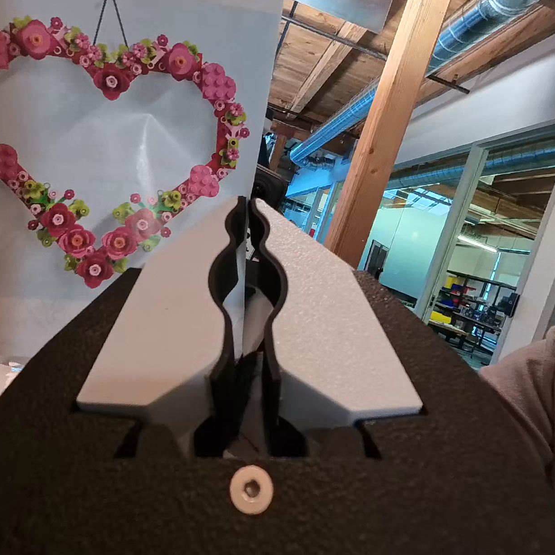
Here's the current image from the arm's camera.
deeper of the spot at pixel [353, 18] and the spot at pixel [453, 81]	the spot at pixel [453, 81]
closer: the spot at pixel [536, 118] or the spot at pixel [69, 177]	the spot at pixel [69, 177]
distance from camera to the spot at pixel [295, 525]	0.05m
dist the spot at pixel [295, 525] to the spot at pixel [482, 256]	4.13m
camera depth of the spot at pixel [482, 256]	3.68m
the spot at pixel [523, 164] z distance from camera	2.93m
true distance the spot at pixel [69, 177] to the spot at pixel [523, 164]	3.55m
